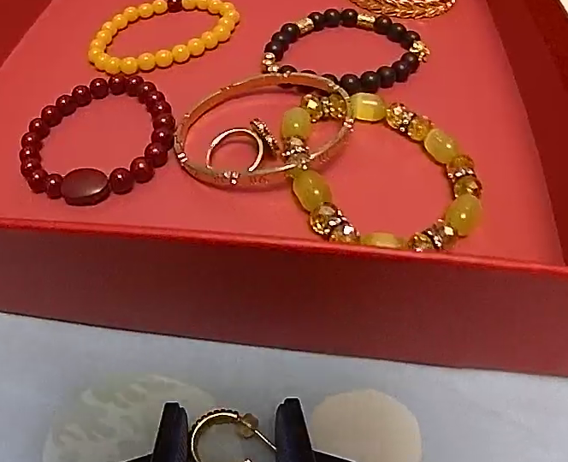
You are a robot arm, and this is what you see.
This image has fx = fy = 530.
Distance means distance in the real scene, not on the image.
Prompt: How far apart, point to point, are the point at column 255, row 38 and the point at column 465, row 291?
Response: Measured in 3D, the distance from the point at column 255, row 38 to the point at column 465, row 291 is 0.161 metres.

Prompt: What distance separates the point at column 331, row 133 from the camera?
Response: In camera coordinates, the point at column 331, row 133 has a depth of 0.183 metres.

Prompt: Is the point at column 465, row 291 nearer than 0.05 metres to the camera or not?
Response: no

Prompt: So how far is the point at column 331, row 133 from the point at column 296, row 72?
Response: In the real scene, the point at column 331, row 133 and the point at column 296, row 72 are separated by 0.032 metres, point to point.

